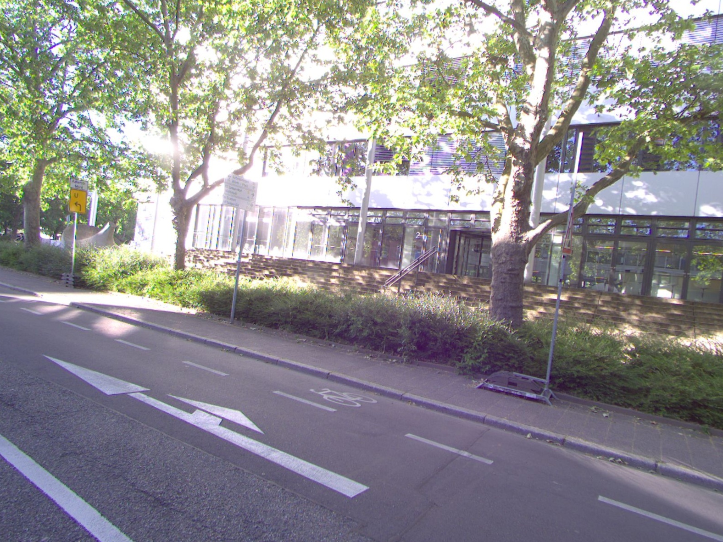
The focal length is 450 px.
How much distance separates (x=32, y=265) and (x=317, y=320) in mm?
13705

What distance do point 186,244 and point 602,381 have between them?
11914mm

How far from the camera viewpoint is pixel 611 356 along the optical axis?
767 cm

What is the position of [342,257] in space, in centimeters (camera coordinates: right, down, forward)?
(-105, -75, 2599)

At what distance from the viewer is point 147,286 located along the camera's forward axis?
13.8 metres

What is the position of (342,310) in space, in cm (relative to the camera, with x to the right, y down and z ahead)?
(-41, 86, 1015)

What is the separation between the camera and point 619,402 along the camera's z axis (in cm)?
701

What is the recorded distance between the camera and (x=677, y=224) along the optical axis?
21.4 meters

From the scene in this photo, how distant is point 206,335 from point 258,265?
1279 cm

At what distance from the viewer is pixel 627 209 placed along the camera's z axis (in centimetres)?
1831

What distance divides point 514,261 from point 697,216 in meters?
13.1

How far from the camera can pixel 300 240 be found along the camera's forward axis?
28.6 m

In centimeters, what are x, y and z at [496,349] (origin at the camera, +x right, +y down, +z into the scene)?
(240, 134, 798)

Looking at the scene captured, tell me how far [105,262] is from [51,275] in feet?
11.3

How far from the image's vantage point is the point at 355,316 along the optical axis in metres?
9.70

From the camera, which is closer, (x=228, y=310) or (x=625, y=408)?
(x=625, y=408)

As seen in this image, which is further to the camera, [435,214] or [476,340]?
[435,214]

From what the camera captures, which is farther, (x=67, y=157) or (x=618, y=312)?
(x=67, y=157)

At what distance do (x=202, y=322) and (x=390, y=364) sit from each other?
5224 mm

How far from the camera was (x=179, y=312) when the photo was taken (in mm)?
12532

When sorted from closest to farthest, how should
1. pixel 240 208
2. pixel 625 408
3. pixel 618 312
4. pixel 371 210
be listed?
pixel 625 408, pixel 240 208, pixel 618 312, pixel 371 210

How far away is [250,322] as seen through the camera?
11.4 m

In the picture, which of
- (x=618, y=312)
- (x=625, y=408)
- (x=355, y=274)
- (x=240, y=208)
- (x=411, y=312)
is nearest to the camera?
(x=625, y=408)
